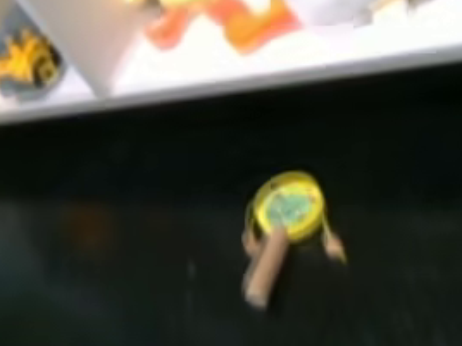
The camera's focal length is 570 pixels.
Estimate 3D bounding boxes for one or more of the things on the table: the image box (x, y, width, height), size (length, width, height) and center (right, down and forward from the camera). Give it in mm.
- yellow rattle drum: [241, 172, 105, 138], [110, 64, 19], [38, 41, 408] mm

